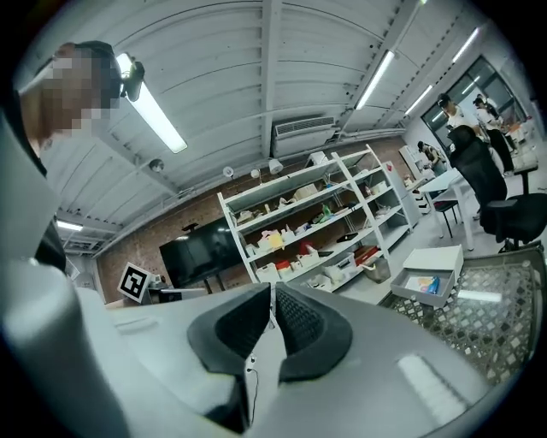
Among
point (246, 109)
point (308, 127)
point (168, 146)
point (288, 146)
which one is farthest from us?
point (288, 146)

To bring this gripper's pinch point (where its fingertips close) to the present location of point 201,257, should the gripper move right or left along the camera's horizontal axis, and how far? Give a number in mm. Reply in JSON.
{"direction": "left", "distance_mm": 1021}

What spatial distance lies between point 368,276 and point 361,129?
13.301 ft

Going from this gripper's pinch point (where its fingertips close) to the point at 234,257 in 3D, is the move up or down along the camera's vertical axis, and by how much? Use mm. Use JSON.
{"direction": "down", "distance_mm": 483}

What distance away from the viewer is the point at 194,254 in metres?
1.622

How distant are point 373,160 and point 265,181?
90.21 inches

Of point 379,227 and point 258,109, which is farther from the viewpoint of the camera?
point 379,227

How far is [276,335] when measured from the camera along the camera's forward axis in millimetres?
1378

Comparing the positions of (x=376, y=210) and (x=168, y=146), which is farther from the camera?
(x=376, y=210)

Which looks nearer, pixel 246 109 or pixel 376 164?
pixel 246 109

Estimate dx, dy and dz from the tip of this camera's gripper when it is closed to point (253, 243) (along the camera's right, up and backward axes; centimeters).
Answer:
(-34.9, -38.0, -205.9)

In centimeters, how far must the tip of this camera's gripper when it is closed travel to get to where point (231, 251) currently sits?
173.7

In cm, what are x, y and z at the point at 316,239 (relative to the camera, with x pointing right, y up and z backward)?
(80.2, -39.3, -233.1)

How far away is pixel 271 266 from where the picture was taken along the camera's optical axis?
1550mm

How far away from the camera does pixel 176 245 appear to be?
63.14 inches

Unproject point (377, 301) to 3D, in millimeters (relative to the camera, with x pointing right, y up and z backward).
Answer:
(1136, -917, -1033)

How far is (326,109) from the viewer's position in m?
1.989

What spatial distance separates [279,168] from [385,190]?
2.014m

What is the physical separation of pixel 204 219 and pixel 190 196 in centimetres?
55.4

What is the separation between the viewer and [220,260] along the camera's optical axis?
5.438 ft

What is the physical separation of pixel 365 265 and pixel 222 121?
9.678 ft

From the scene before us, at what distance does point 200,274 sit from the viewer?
5.219 ft

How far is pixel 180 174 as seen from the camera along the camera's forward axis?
6.636 ft

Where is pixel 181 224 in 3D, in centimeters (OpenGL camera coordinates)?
(-178.8, -12.2, -216.7)

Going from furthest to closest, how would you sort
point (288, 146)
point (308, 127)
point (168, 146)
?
1. point (288, 146)
2. point (308, 127)
3. point (168, 146)

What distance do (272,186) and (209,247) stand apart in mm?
1255

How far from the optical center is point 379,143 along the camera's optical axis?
305.3cm
